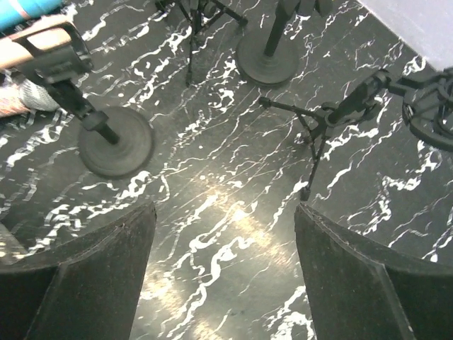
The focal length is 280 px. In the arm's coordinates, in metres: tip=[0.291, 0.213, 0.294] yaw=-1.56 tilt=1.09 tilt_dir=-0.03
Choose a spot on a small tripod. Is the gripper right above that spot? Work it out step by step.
Small tripod: pixel (429, 109)
Spot straight below the gripper: (212, 226)
Gap right in the picture: about 0.168 m
Gap up in the picture: about 0.085 m
Picture right, in the arm's axes = (cos(yaw), sin(yaw)) = (cos(-1.56), sin(-1.56)) = (0.011, -1.000)
Picture up, in the arm's axes = (-sin(yaw), cos(yaw)) = (1.000, 0.011)
Move = gap right * picture right + gap up * picture up = 0.168 * (0.011, -1.000) + 0.085 * (1.000, 0.011) = (0.087, -0.167) m
Goal = tip + move = (0.291, 0.213) + (0.087, -0.167) = (0.378, 0.046) m
Length of the move = sqrt(0.087^2 + (-0.167)^2) = 0.188 m
Lined up (within 0.02 m)? 0.188 >= 0.02, so no
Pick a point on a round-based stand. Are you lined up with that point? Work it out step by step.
Round-based stand: pixel (120, 159)
Spot straight below the gripper: (212, 226)
Gap right in the picture: about -0.144 m
Gap up in the picture: about 0.101 m
Picture right, in the arm's axes = (cos(yaw), sin(yaw)) = (cos(-1.56), sin(-1.56)) = (0.011, -1.000)
Picture up, in the arm's axes = (-sin(yaw), cos(yaw)) = (1.000, 0.011)
Move = gap right * picture right + gap up * picture up = -0.144 * (0.011, -1.000) + 0.101 * (1.000, 0.011) = (0.099, 0.145) m
Goal = tip + move = (0.291, 0.213) + (0.099, 0.145) = (0.390, 0.358) m
Length of the move = sqrt(0.099^2 + 0.145^2) = 0.176 m
Lined up (within 0.02 m)? 0.176 >= 0.02, so no
